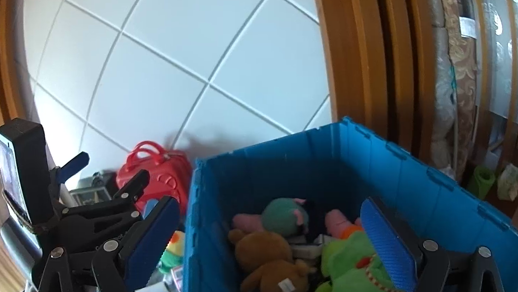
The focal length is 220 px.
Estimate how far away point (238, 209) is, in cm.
57.9
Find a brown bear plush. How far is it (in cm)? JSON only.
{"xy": [272, 266], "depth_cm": 35.6}
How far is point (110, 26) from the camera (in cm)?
63.5
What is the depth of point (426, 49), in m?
0.705
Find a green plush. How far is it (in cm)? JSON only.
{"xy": [351, 276], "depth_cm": 27.6}
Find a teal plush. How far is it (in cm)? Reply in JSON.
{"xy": [286, 217], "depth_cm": 49.9}
